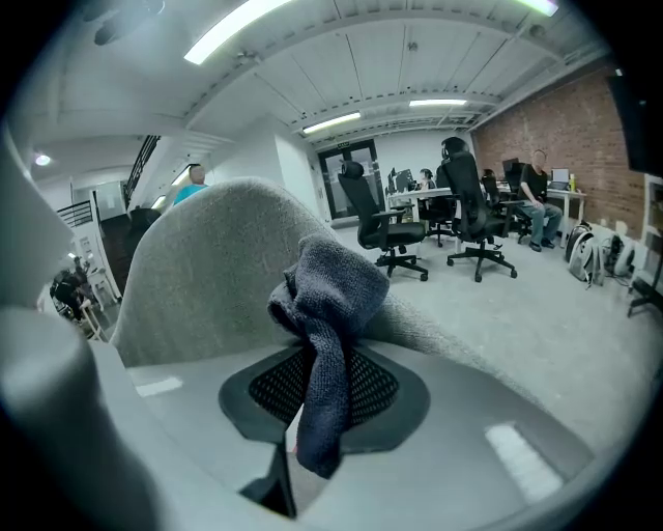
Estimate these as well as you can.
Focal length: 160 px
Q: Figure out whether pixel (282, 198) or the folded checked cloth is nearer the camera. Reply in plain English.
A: No folded checked cloth in view, so I can't say.
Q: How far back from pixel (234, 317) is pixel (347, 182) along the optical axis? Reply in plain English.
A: That's about 103.7 centimetres.
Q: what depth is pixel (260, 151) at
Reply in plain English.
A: Approximately 241.4 centimetres.
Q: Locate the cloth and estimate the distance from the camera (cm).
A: (329, 310), 8.7 centimetres
